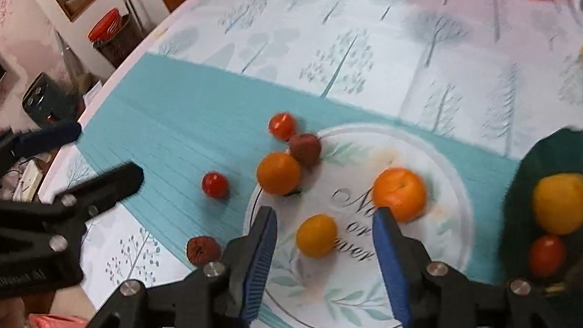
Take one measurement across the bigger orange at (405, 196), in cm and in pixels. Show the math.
Real size ≈ 4.5 cm
Endpoints: (377, 176), (423, 210)
Size in pixels = √((423 − 377)² + (210 − 176)²) = 57 px
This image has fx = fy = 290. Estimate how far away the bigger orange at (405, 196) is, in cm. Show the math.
Distance = focal length × real size ÷ size in pixels = 290 × 4.5 ÷ 57 = 22.9 cm
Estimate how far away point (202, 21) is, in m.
0.480
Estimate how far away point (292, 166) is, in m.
0.246
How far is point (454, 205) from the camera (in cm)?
22.8
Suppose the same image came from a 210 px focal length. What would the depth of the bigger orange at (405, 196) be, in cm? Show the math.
Distance = focal length × real size ÷ size in pixels = 210 × 4.5 ÷ 57 = 16.6 cm
